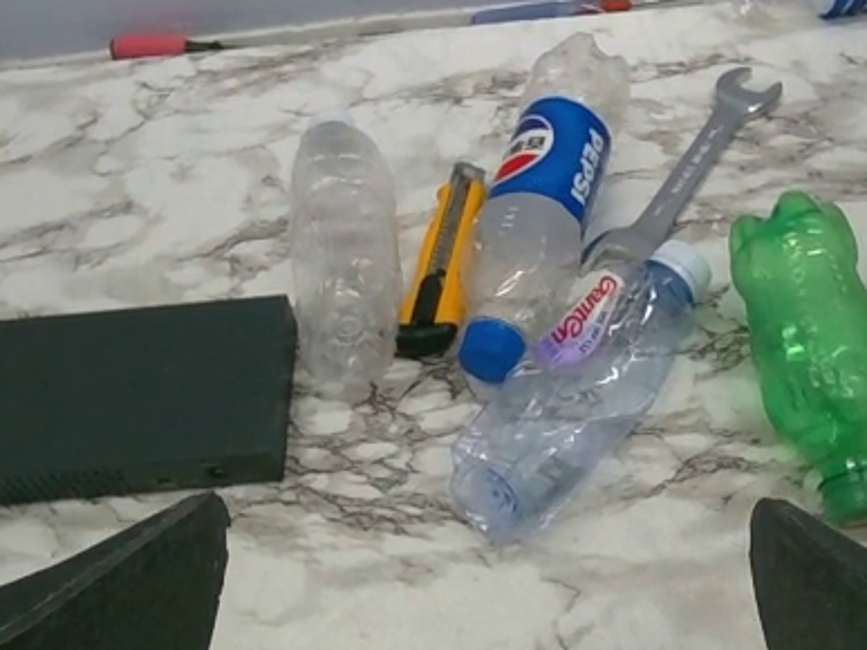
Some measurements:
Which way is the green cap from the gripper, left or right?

Right.

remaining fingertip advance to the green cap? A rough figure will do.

13cm.

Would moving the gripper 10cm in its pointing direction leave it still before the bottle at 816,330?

Yes.

